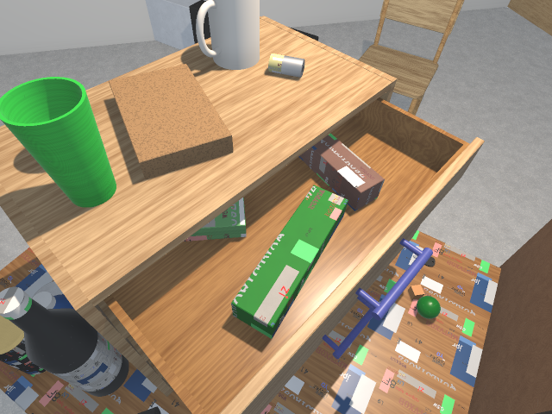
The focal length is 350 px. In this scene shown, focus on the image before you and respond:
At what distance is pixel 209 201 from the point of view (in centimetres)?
37.9

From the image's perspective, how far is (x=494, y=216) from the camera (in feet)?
6.592

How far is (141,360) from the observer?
0.443 m

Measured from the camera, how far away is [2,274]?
71.7 cm

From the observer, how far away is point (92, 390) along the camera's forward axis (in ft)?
1.807

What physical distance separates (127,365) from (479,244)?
1.856 metres

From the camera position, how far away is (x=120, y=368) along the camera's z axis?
57.7 centimetres

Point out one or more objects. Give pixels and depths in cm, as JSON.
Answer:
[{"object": "bottle", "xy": [65, 344], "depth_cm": 44.1}, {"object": "mug", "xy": [231, 32], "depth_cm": 49.5}, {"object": "cup", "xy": [61, 137], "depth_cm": 29.1}, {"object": "battery", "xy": [286, 65], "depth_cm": 51.6}]

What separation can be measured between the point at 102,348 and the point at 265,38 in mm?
552

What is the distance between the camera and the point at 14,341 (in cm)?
52.1

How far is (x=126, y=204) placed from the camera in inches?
14.66

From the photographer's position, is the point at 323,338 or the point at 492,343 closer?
the point at 323,338

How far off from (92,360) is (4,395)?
1305 millimetres

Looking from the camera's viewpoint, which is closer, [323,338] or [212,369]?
[212,369]

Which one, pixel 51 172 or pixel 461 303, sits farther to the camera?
pixel 461 303

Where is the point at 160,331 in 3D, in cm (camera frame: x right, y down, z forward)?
(-12.3, 13.3, 37.7)

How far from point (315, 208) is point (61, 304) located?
422 millimetres

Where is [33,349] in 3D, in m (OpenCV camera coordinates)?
(-0.294, 0.173, 0.428)
